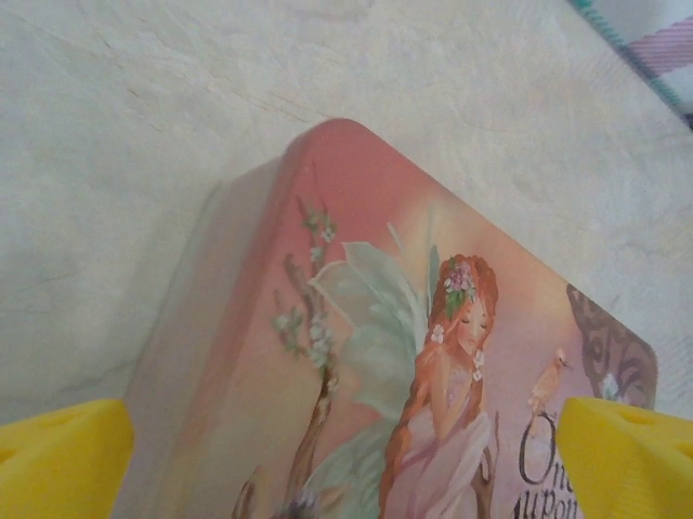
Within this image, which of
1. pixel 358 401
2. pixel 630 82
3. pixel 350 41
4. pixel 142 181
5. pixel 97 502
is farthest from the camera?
pixel 630 82

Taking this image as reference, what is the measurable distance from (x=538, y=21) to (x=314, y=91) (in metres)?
0.244

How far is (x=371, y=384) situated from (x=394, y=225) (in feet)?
0.145

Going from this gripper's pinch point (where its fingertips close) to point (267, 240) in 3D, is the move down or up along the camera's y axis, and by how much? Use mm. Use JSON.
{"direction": "up", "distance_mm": 40}

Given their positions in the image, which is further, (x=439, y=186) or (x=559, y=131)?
(x=559, y=131)

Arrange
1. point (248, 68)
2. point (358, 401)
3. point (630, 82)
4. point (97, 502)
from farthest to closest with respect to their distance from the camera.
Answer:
point (630, 82), point (248, 68), point (358, 401), point (97, 502)

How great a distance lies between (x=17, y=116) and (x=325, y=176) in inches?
4.41

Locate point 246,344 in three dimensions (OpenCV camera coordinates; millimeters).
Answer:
(-21, 18, 93)

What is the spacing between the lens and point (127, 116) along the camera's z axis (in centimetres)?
16.0

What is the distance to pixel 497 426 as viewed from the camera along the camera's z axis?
0.145 metres

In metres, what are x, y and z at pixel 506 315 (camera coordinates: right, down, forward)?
(0.059, 0.019, 0.150)

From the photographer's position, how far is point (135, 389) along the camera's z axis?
144 mm

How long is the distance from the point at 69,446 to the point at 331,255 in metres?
0.066

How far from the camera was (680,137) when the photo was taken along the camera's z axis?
1.742ft

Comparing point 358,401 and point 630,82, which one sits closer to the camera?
point 358,401

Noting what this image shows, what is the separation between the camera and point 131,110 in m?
0.161

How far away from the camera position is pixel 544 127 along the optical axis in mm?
338

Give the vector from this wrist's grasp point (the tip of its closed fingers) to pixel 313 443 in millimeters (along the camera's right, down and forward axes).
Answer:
(-7, 8, 8)

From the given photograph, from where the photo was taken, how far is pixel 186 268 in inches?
6.29

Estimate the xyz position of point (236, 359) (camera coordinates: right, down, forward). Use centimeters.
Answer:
(-2.2, 2.1, 9.2)

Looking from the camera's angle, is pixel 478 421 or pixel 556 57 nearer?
pixel 478 421

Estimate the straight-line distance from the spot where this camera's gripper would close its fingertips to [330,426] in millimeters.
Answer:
13

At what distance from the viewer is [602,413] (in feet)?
0.260

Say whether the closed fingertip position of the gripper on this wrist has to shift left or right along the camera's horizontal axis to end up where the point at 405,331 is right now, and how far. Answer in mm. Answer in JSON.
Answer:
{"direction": "right", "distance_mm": 18}

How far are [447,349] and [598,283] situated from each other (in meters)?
0.321

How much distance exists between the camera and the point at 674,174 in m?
0.511

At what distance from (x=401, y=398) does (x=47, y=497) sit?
8.1 centimetres
